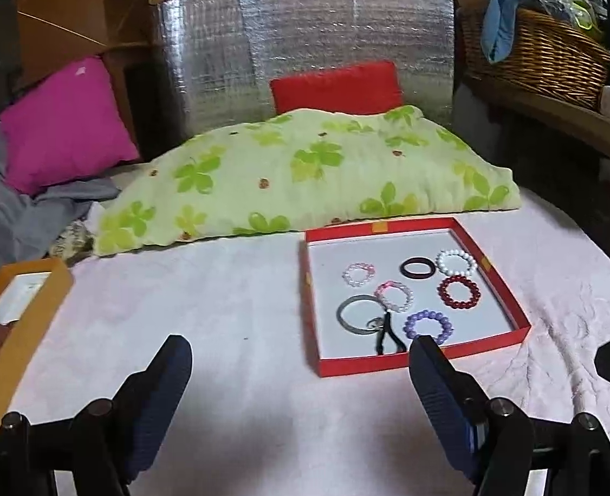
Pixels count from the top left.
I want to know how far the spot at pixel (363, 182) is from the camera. Its depth is about 58.8cm.
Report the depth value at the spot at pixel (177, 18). About 86.8cm.
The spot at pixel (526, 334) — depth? The camera is 33.8cm from the spot at pixel (526, 334).
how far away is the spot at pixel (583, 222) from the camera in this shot It's 74.0cm away.
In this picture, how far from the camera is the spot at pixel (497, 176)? That's 60.6cm.
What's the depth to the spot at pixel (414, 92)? Roughly 101.5cm.
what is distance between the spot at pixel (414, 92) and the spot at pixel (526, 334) Looks like 93.7cm.
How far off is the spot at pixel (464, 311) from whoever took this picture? Roughly 39.9cm from the viewpoint.
